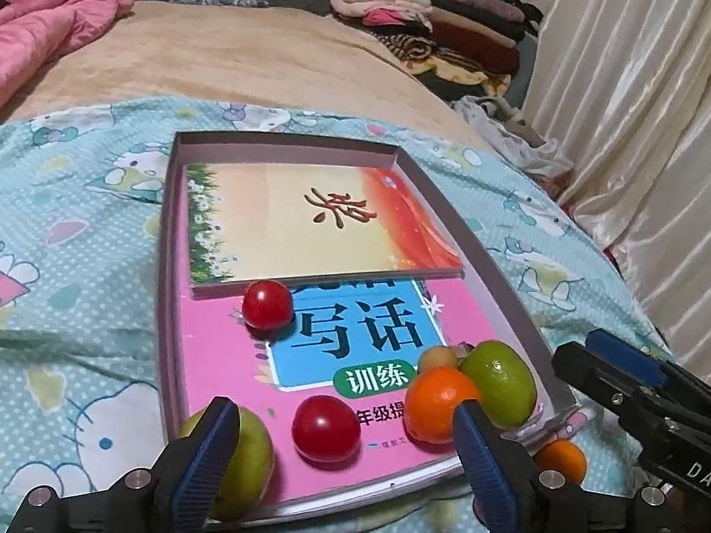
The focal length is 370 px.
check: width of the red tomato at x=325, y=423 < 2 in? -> yep
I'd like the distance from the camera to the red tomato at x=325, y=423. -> 6.1 in
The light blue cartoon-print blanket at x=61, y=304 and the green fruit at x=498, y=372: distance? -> 9.6 in
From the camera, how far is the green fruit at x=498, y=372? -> 7.5 in
